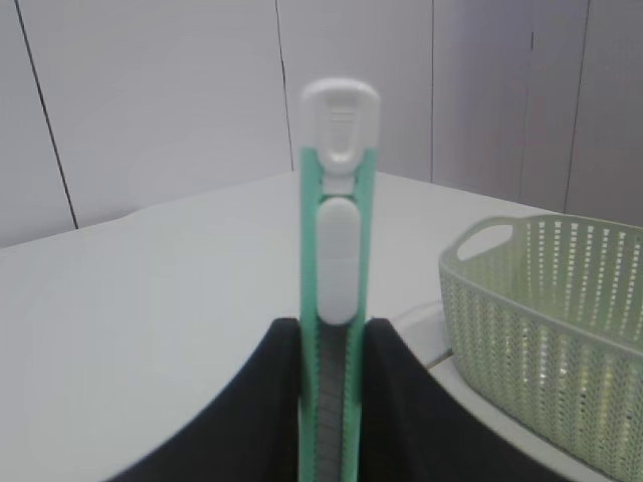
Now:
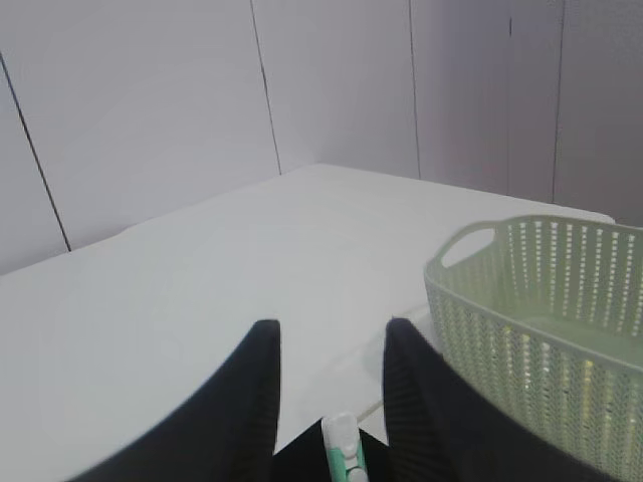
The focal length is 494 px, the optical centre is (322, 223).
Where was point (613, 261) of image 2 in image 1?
[634, 266]
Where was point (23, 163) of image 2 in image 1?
[38, 136]
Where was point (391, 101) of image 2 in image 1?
[408, 106]
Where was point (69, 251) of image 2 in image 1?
[76, 229]
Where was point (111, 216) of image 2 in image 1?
[120, 197]
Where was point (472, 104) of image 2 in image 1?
[490, 116]
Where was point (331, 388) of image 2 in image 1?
hidden
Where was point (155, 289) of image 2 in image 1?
[160, 270]
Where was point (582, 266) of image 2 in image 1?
[601, 270]
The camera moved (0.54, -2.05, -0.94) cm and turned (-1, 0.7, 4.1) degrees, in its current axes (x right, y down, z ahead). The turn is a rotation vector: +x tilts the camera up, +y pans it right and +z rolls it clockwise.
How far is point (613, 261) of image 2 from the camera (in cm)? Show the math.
In image 1: (634, 266)
Lens distortion: small
With the camera's turn undone = (634, 266) rotated by (1, -0.7, -4.1) degrees = (627, 235)
Disparity in y = 235 − 261 = -26 px
Pixels from centre = 235 − 223 = 12 px
Depth = (focal length × move down − pixels from centre × move ahead) ÷ disparity = (494 × (-2.05) − 12 × (-0.94)) ÷ (-26) = (-1012.7 − (-11.28)) ÷ (-26) = -1001.42 ÷ (-26) = 38.5 cm
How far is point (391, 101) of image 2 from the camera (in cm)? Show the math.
In image 1: (408, 106)
Lens distortion: small
With the camera's turn undone = (408, 106) rotated by (1, -0.7, -4.1) degrees = (393, 91)
Disparity in y = 91 − 101 = -10 px
Pixels from centre = 91 − 223 = -132 px
Depth = (focal length × move down − pixels from centre × move ahead) ÷ disparity = (494 × (-2.05) − (-132) × (-0.94)) ÷ (-10) = (-1012.7 − 124.08) ÷ (-10) = -1136.78 ÷ (-10) = 113.7 cm
